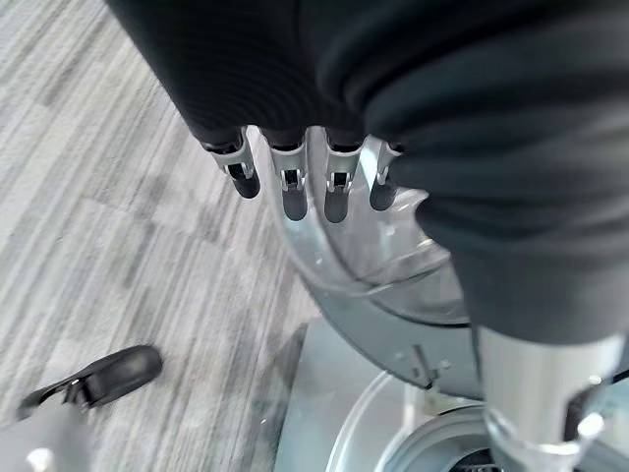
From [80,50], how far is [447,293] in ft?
2.40

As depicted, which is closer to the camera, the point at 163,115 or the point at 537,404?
the point at 537,404

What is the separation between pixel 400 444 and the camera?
359 mm

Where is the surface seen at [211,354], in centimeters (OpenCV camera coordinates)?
(-19.5, 17.9, 54.9)

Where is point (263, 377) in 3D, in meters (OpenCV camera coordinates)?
(-0.109, 0.233, 0.585)

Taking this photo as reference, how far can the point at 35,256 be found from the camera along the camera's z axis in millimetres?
461

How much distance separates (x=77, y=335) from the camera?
1.526ft

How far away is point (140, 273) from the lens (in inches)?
20.50

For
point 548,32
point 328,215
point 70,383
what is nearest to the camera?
point 548,32

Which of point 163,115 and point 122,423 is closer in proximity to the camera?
point 122,423

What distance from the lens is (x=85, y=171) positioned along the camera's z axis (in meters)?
0.52

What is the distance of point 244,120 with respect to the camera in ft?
0.24

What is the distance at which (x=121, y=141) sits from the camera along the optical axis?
1.807ft

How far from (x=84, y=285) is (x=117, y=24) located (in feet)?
1.66

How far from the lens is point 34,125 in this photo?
0.49 meters

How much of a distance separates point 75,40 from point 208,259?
0.46 m

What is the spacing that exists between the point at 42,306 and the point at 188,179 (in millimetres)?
303

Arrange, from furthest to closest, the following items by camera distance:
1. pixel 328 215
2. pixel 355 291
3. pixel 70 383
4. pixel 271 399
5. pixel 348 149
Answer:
pixel 271 399 → pixel 70 383 → pixel 355 291 → pixel 328 215 → pixel 348 149

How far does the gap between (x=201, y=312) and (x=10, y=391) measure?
0.27m

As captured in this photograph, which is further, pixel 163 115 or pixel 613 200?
pixel 163 115

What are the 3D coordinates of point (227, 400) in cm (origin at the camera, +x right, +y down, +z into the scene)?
(-16.6, 25.9, 54.6)

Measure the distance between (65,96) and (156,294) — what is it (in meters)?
0.37

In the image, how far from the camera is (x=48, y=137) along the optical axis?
1.641 ft
